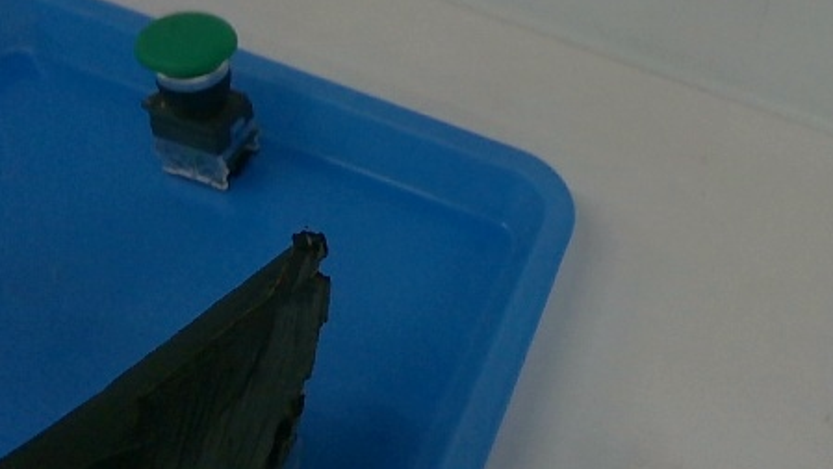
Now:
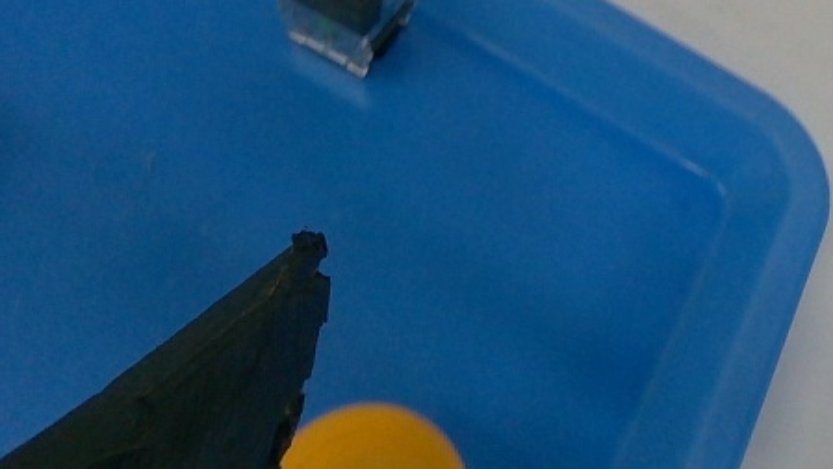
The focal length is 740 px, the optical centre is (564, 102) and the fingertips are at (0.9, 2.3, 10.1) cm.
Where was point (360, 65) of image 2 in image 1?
[221, 182]
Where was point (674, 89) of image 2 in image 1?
[457, 160]
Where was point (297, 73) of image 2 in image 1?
[173, 195]
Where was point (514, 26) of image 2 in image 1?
[339, 138]
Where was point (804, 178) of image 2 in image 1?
[554, 201]
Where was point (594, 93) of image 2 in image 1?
[404, 176]
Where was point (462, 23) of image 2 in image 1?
[300, 143]
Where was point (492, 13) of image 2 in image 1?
[322, 133]
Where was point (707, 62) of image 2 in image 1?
[479, 136]
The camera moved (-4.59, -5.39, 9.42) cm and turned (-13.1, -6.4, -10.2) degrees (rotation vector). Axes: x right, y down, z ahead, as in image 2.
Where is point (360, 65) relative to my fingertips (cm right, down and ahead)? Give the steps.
Same point in image 1: (221, 182)
Lens distortion: small
Without the rotation = (221, 182) rotated by (13.1, 6.4, 10.2) degrees = (320, -40)
Disparity in y = -40 - 65 = -105 px
Pixels from centre = -40 - 102 = -142 px
Depth = (focal length × move down - pixels from centre × move ahead) / disparity = (740 × (-5.39) - (-142) × 9.42) / (-105) = (-3988.6 - (-1337.64)) / (-105) = -2650.96 / (-105) = 25.2 cm
Right of the camera = (x - centre x) × depth / focal length = (360 - 564) × 25.2 / 740 = -6.9 cm
Down from the camera = (y - centre y) × depth / focal length = (65 - 102) × 25.2 / 740 = -1.3 cm
From the fingertips = (right, down, depth) - fingertips = (-6.9, -1.3, 25.2) - (0.9, 2.3, 10.1) = (-7.8, -3.6, 15.1) cm
If I closed now, would that point be between the fingertips? no
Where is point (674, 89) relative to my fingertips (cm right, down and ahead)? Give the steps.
Same point in image 1: (457, 160)
Lens distortion: small
Without the rotation = (457, 160) rotated by (13.1, 6.4, 10.2) degrees = (546, -22)
Disparity in x = 546 - 674 = -128 px
Pixels from centre = 546 - 564 = -18 px
Depth = (focal length × move right - pixels from centre × move ahead) / disparity = (740 × (-4.59) - (-18) × 9.42) / (-128) = (-3396.6 - (-169.56)) / (-128) = -3227.04 / (-128) = 25.2 cm
Right of the camera = (x - centre x) × depth / focal length = (674 - 564) × 25.2 / 740 = 3.7 cm
Down from the camera = (y - centre y) × depth / focal length = (89 - 102) × 25.2 / 740 = -0.4 cm
From the fingertips = (right, down, depth) - fingertips = (3.7, -0.4, 25.2) - (0.9, 2.3, 10.1) = (2.8, -2.7, 15.1) cm
If I closed now, would that point be between the fingertips? no
